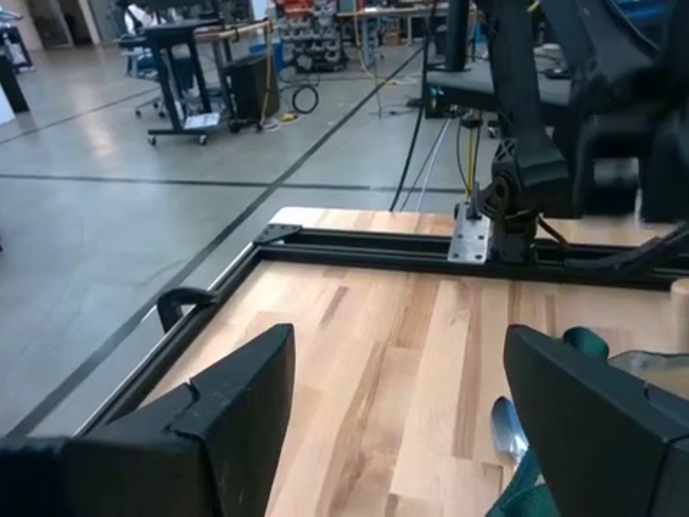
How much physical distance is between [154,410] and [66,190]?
13.565 feet

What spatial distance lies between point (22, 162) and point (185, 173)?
1804 millimetres

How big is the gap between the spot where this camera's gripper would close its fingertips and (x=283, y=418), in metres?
0.032

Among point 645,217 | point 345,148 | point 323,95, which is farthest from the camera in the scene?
point 323,95

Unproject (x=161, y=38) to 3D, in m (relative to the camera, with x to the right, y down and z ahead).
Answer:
(-1.478, -1.780, 3.793)

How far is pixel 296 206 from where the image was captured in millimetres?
2959

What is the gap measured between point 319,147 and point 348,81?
2.114m

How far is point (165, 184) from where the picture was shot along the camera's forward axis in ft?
11.517

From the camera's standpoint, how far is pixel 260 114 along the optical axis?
4551 mm

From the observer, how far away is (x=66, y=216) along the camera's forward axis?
3199 mm

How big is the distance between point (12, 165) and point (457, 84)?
4.577 metres

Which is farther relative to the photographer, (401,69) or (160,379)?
(401,69)

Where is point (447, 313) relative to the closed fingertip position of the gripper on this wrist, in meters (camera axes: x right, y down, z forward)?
(0.110, 0.047, 0.448)

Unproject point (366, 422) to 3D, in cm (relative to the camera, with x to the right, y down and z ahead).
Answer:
(2.1, 15.5, 43.5)

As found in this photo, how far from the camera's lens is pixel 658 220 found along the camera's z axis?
0.894 feet

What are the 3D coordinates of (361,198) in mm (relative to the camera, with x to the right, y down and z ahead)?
(105, -375, 2940)

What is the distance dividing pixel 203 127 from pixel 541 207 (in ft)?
13.805

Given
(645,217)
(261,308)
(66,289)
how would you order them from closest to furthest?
(645,217) < (261,308) < (66,289)

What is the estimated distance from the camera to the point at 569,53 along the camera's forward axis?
421 mm

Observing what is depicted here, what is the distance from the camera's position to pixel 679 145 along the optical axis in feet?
0.830

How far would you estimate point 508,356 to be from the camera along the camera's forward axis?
0.342 feet

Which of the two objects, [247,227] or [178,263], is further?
[247,227]

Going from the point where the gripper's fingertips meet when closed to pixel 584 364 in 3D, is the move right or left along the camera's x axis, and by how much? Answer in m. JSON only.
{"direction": "right", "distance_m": 0.030}

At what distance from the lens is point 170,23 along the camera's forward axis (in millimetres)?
3820

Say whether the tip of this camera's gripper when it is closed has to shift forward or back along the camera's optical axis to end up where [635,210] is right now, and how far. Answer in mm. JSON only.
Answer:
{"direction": "forward", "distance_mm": 183}

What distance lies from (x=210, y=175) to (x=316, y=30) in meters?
2.813

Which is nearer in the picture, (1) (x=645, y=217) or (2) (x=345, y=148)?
(1) (x=645, y=217)
